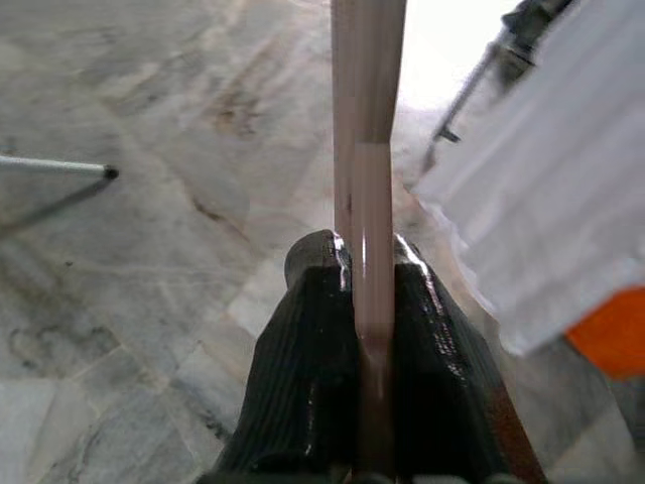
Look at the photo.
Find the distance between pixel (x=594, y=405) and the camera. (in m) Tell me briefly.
From where the picture was taken, pixel (x=594, y=405) is about 0.86 m away.
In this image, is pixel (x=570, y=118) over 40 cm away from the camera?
Yes
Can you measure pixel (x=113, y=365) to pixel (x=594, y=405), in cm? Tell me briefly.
The actual distance between pixel (x=113, y=365) and pixel (x=594, y=405) is close to 95 cm.
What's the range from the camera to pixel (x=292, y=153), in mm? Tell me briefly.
The camera is separated from pixel (x=292, y=153) by 1009 mm.
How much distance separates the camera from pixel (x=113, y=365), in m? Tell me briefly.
Looking through the camera, pixel (x=113, y=365) is about 0.69 m away.
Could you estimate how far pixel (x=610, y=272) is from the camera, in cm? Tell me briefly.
Pixel (x=610, y=272) has a depth from the camera of 60 cm.
